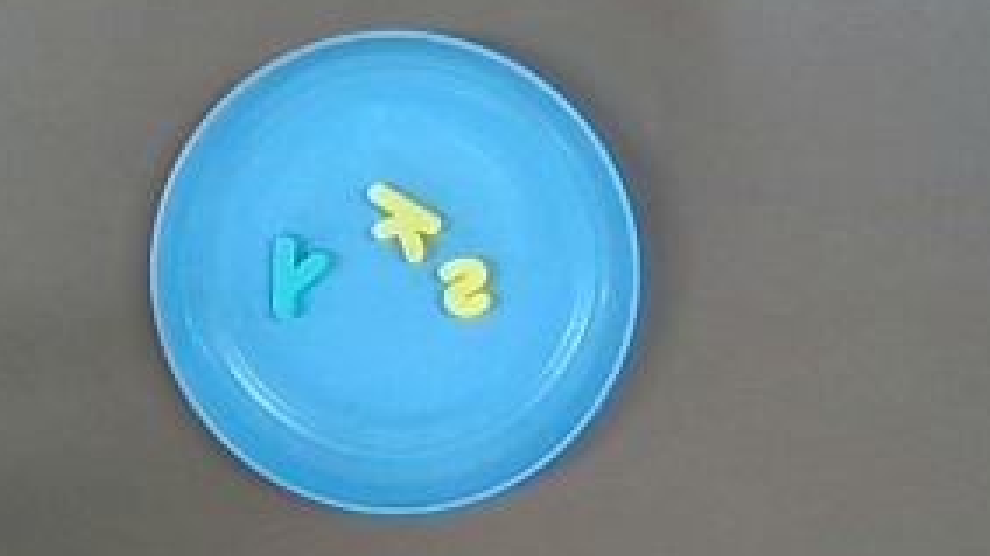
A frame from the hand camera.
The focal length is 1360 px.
Question: Does the blue plate at (x=393, y=271) fit in 400 millimetres of space side to side?
Answer: yes

Question: From where this photo was taken, how far away is the blue plate at (x=393, y=271)? Give it in millimeters.
Answer: That's 566 millimetres.

